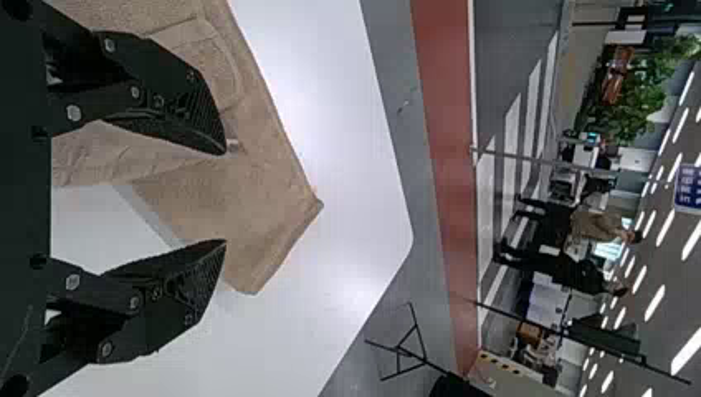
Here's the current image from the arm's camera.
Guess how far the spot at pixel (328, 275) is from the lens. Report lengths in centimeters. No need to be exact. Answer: about 58 cm
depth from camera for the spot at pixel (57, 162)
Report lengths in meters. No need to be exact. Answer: about 0.24 m
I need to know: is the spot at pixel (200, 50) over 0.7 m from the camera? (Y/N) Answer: N
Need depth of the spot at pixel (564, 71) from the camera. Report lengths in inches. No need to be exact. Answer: about 252 in
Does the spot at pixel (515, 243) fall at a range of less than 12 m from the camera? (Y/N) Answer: Y
